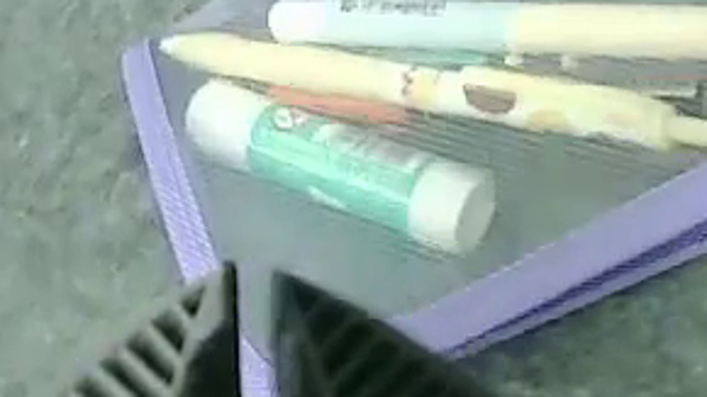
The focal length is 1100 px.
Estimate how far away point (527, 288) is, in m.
0.234
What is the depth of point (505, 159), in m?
0.264
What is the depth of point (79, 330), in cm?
28.9
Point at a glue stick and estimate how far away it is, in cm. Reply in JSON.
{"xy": [354, 171], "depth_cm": 26.3}
